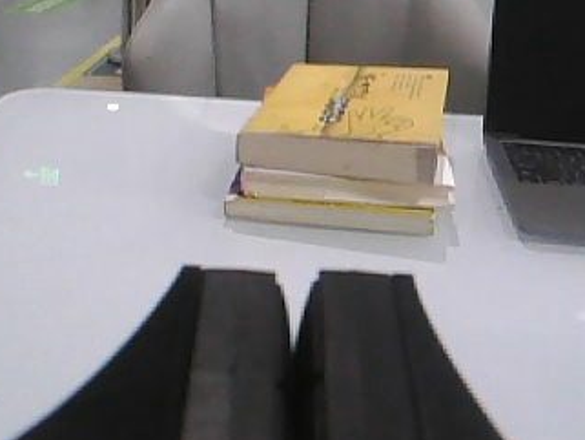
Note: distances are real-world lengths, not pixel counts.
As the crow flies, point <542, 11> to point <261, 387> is 77.8 cm.
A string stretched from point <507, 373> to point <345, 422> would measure 42.7 cm.
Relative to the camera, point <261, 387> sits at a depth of 9.2 cm.
